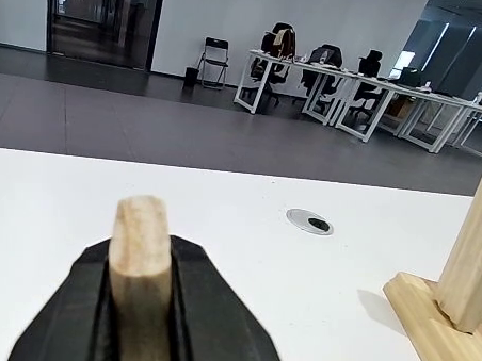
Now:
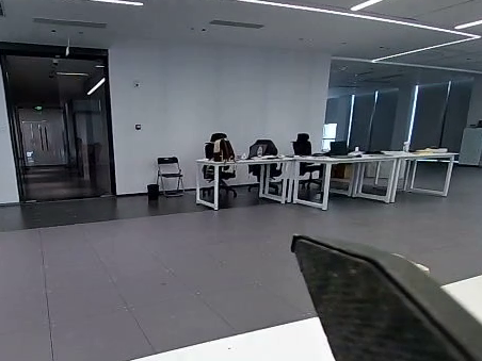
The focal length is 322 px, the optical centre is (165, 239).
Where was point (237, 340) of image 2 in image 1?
[280, 180]
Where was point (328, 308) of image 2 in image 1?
on the gripper
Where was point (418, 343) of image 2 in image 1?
on the gripper
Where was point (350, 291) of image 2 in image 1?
on the gripper
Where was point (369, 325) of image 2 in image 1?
on the gripper
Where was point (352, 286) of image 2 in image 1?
on the gripper
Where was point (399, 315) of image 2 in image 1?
on the gripper
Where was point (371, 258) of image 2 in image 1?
on the gripper
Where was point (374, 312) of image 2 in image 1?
on the gripper
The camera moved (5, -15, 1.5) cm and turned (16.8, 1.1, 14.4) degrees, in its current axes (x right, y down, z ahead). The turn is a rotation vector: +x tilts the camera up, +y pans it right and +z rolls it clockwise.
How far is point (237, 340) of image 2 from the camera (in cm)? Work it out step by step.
Match in image 1: (280, 180)
Lens distortion: small
Without the rotation = (280, 180) rotated by (-16.8, -1.1, -14.4) degrees = (265, 249)
Parallax in y = 249 - 340 = -91 px
Pixels from centre = 249 - 239 = 10 px
Depth = (focal length · move down - pixels from centre · move ahead) / parallax = (322 · (-15) - 10 · 1.5) / (-91) = (-4830 - 15) / (-91) = -4845 / (-91) = 53.2 cm
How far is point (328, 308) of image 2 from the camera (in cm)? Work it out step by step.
Match in image 1: it moves with the camera, so can't triangulate
Depth by eye ≈ 7.9 cm
